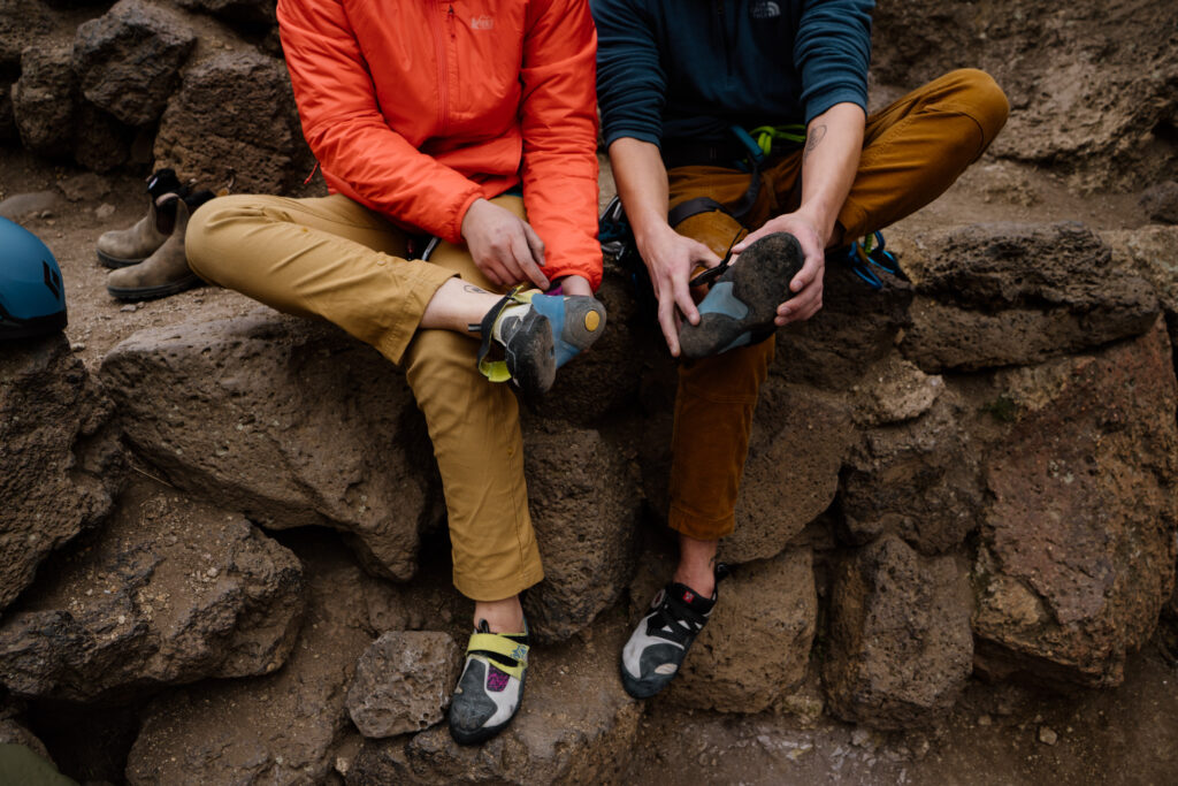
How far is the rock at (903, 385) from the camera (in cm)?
251.4
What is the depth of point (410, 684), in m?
1.964
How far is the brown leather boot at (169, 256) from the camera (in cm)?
238.3
